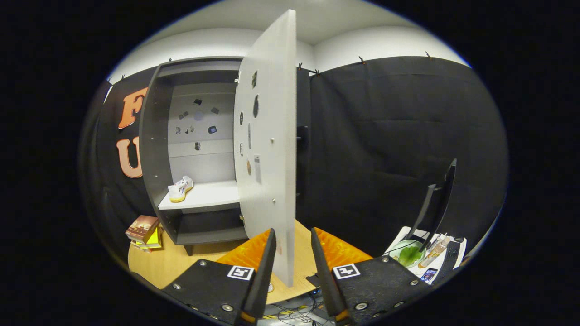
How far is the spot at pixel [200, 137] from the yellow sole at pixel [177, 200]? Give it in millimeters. 391
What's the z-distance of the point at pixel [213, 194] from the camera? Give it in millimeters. 542
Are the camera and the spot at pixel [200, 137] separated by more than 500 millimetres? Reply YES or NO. YES
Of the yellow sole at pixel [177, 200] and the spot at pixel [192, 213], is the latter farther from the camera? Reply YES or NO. YES
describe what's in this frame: A fisheye view over two orange-and-black gripper fingers shows an open grey cabinet on a wooden table, surrounded by black curtains, with a few items around it.
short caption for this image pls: Robot gripper facing an open cabinet
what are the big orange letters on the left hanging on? the black cloth
